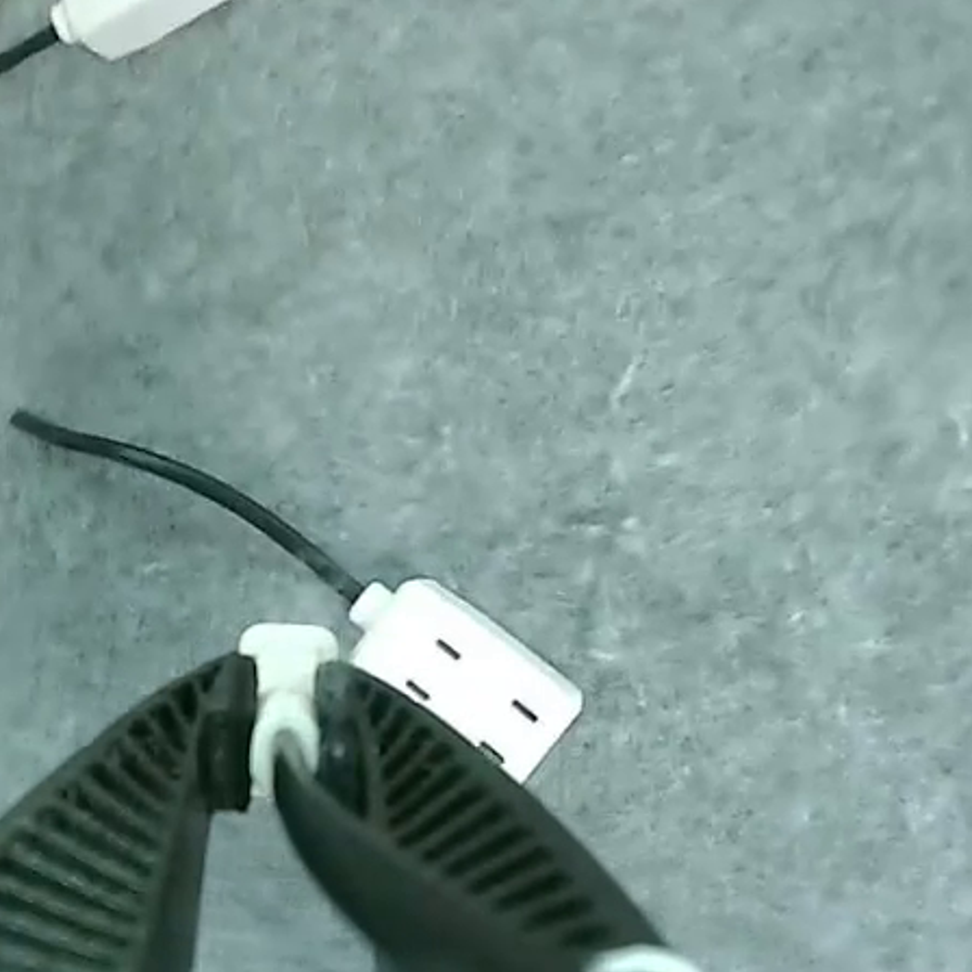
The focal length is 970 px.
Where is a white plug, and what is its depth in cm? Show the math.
Position in the image: (430, 645)
Edges: (361, 598), (559, 739)
Size in pixels = sqrt((559 - 361)^2 + (739 - 598)^2) = 243 px
Physical size: about 5.6 cm
Distance from the camera = focal length * physical size / size in pixels = 970 * 5.6 / 243 = 22.4 cm
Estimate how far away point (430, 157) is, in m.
0.249
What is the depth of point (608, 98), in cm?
23.5
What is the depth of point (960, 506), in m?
0.206
